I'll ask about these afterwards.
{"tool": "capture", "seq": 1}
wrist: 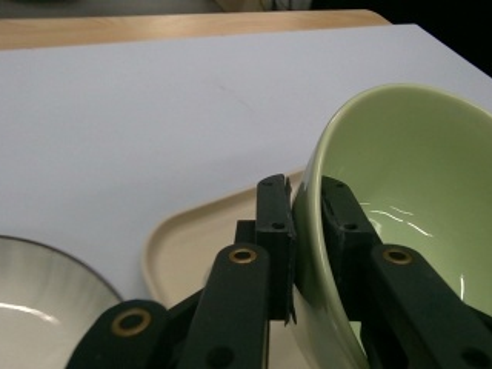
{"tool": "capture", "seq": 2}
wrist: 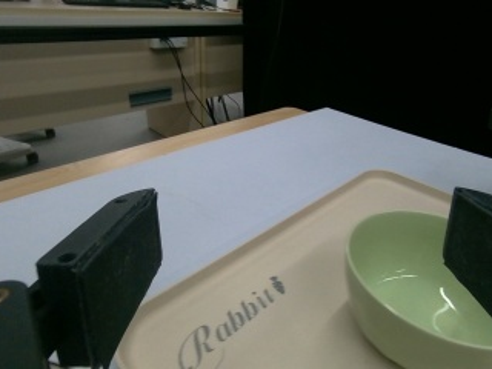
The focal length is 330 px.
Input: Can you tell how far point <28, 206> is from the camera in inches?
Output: 14.2 inches
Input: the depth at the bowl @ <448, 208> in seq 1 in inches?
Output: 5.1 inches
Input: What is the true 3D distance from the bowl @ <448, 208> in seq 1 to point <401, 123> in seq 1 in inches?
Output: 1.8 inches
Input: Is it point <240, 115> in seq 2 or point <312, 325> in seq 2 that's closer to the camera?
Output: point <312, 325> in seq 2
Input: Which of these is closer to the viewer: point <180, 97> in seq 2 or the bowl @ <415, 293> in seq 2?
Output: the bowl @ <415, 293> in seq 2
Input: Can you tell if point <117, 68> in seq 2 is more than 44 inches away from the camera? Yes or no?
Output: yes
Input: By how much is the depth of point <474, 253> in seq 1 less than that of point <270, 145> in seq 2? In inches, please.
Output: 15.8 inches
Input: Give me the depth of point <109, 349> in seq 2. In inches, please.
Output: 2.8 inches
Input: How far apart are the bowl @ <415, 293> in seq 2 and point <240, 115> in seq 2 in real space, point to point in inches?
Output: 75.9 inches
